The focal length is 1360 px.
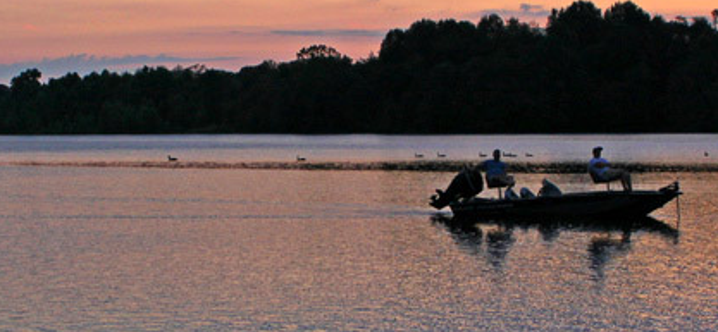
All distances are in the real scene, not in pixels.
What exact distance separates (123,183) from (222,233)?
26.7m

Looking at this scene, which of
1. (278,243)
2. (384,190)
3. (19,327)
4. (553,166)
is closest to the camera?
(19,327)

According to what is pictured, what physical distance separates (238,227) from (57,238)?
15.9 ft

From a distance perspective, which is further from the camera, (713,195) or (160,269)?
(713,195)

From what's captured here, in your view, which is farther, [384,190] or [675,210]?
[384,190]

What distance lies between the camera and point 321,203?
144 feet

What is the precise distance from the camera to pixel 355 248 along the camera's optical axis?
96.3 feet

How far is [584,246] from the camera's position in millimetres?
30099

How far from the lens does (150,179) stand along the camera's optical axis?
6204cm

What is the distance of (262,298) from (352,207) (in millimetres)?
21017

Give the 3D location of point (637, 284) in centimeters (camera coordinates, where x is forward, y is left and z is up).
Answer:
(2297, -468, -199)

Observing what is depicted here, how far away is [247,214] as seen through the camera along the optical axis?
3961 centimetres

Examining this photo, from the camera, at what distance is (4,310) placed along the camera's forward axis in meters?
20.3

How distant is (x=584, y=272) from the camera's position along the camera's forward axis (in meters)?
25.0

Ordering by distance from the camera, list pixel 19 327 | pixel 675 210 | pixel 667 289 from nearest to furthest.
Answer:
pixel 19 327 → pixel 667 289 → pixel 675 210

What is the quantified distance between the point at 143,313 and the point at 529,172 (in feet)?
156

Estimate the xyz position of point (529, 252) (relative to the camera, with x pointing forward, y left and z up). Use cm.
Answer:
(2921, -364, -184)

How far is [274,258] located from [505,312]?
8103 mm

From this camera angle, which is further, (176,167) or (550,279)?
(176,167)

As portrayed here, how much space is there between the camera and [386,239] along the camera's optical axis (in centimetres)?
3158

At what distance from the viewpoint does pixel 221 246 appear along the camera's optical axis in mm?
29838

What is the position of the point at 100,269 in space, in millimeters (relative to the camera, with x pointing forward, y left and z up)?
(25575, 4879, -1949)

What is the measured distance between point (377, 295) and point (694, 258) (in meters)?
7.96
